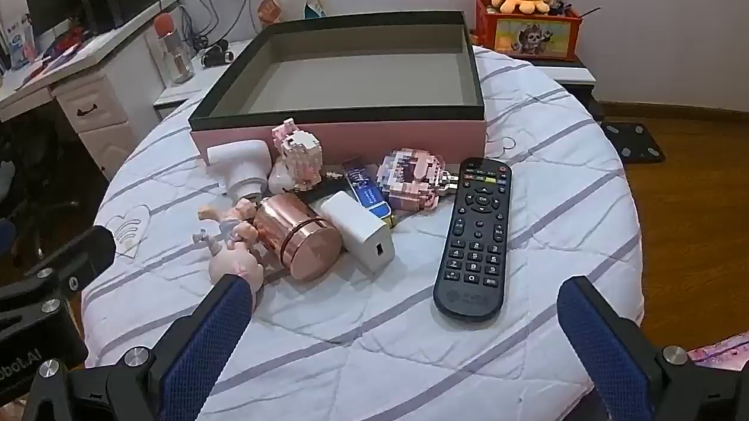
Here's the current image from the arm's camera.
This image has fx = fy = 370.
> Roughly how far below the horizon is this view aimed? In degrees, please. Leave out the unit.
50
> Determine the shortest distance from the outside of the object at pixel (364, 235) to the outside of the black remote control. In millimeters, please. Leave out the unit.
35
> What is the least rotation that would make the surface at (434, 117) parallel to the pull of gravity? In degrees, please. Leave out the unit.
11
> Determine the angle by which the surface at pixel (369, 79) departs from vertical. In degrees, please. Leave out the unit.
89
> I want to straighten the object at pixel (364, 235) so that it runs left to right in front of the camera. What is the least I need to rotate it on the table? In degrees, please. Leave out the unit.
46
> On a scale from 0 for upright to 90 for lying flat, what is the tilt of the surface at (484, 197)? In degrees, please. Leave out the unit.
87
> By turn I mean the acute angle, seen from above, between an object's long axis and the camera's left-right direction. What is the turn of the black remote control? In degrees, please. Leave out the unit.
73
